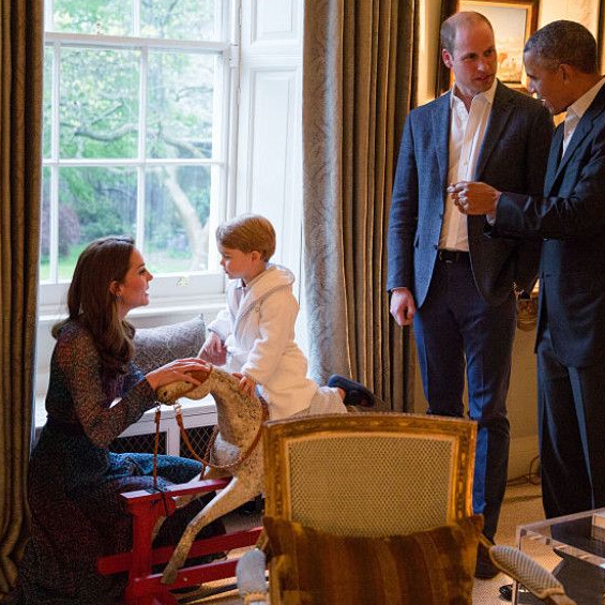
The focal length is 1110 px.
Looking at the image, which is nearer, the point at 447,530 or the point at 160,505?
the point at 447,530

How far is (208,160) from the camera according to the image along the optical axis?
4419 millimetres

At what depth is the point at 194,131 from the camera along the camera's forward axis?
4.39 m

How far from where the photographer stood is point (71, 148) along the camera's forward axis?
4133 mm

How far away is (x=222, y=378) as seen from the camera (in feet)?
10.9

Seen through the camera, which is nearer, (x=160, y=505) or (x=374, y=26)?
(x=160, y=505)

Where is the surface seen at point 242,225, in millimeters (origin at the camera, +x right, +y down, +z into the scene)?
(-187, -240, 3452)

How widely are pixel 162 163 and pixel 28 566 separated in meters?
1.65

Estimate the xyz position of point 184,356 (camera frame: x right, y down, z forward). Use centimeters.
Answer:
(-44, 20, 412)

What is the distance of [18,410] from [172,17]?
1659mm

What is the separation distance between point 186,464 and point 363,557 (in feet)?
4.85

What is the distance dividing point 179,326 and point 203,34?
45.2 inches

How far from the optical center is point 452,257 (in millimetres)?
3659

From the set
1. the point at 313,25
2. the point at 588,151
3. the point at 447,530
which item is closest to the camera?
the point at 447,530

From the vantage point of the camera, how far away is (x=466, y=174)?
3.66 m

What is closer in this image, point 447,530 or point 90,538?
point 447,530

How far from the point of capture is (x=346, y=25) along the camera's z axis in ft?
13.0

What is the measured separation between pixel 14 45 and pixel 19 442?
1.24m

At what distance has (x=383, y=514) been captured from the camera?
243 centimetres

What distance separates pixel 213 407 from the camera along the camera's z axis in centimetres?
404

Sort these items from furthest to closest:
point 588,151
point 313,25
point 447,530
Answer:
point 313,25 > point 588,151 > point 447,530

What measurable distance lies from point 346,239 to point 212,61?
0.92 m

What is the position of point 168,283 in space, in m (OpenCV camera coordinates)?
(-0.53, -0.08, 4.40)
